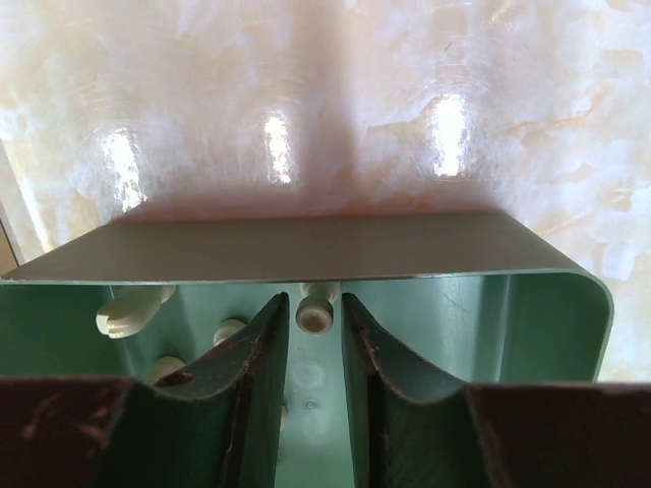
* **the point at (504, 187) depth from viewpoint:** 15.2 cm
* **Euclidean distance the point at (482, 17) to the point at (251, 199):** 10.4 cm
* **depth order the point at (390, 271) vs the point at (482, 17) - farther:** the point at (482, 17)
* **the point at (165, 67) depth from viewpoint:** 14.4 cm
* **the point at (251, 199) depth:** 16.0 cm
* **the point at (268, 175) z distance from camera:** 15.6 cm
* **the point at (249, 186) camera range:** 15.8 cm
